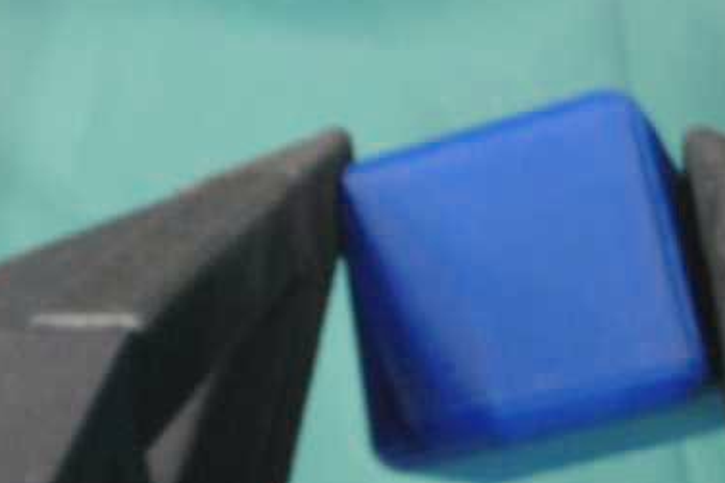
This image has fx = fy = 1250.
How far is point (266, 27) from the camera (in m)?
0.51
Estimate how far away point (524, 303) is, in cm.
13.4
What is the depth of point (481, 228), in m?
0.14
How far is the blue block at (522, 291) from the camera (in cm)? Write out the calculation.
True size ≈ 3.8 cm
Edges: (354, 329), (695, 253)
Size in the image = √((695 − 354)² + (329 − 253)²) = 349 px
Depth = focal length × true size / size in the image = 1250 × 3.8 / 349 = 13.6 cm
